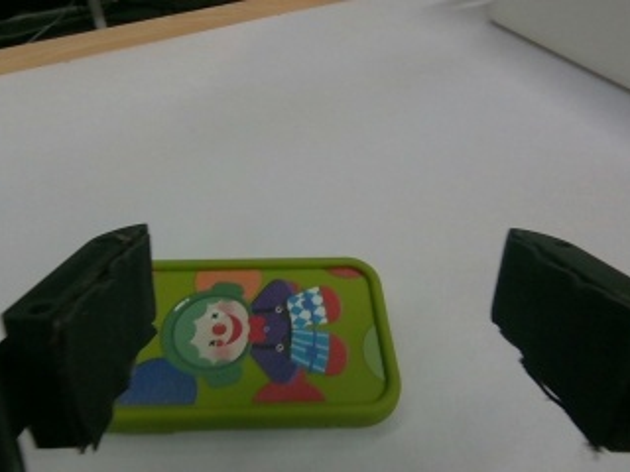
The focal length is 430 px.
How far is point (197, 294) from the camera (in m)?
0.191
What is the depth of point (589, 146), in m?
0.286
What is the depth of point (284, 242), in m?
0.227
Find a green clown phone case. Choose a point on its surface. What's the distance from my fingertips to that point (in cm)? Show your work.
Where the fingertips would meet: at (321, 265), depth ~ 11.4 cm
Green clown phone case: at (268, 356), depth ~ 17.3 cm
Forward = object depth - fingertip depth = 17.3 - 11.4 = 5.9 cm
Right of the fingertips ~ -1.6 cm
Down from the fingertips ~ 4.1 cm
Distance = sqrt(forward**2 + right**2 + down**2) = sqrt(5.9**2 + (-1.6)**2 + 4.1**2) = 7.4 cm
